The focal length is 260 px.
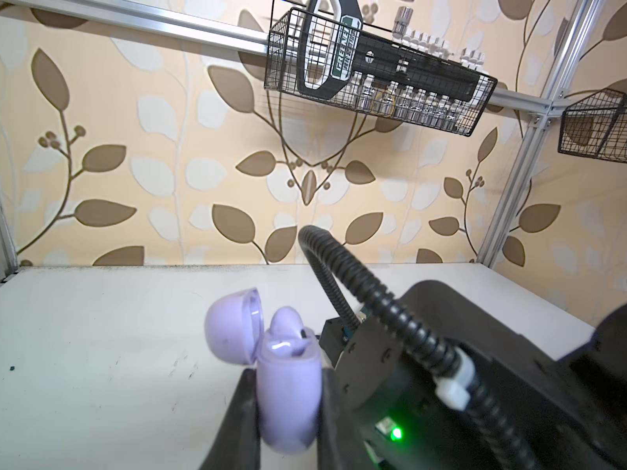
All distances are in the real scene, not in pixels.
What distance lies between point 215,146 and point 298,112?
18.2cm

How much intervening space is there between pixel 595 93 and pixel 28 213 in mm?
1201

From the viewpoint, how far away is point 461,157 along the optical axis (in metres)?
0.719

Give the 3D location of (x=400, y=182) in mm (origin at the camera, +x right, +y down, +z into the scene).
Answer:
(216, -123, 686)

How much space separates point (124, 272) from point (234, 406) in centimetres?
54.2

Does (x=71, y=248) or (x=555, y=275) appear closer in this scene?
(x=71, y=248)

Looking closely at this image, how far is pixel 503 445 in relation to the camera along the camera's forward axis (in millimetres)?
87

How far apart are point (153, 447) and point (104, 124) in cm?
48.5

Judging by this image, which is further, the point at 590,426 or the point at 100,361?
the point at 100,361

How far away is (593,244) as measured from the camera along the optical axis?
66.2 cm

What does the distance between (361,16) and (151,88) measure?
14.46 inches

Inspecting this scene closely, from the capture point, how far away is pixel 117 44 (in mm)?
412

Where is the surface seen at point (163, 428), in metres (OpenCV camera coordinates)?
(-0.156, 0.187, 0.258)

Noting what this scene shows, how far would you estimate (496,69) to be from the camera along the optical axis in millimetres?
664

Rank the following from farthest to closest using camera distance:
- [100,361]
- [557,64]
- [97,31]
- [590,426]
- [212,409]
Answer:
[557,64] > [97,31] > [100,361] > [212,409] > [590,426]

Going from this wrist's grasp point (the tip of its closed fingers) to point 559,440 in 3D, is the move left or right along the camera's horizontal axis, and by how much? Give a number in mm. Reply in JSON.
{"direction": "right", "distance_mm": 87}

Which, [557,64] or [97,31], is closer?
[97,31]

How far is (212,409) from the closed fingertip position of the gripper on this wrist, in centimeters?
25.6

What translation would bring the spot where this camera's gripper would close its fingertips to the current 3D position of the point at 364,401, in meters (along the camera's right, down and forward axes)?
(0.030, 0.014, 0.018)

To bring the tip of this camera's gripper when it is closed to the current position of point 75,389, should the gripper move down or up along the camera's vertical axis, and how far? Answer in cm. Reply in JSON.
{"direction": "down", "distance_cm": 11.3}

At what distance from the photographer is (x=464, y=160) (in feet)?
2.379

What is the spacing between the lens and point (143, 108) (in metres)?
0.453

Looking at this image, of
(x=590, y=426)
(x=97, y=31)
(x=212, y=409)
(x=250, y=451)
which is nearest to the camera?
(x=250, y=451)

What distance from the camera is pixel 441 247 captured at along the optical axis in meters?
0.804

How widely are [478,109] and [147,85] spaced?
1.913ft

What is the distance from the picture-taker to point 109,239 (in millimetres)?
504

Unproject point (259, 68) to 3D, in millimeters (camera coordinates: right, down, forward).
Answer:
(-104, -296, 491)
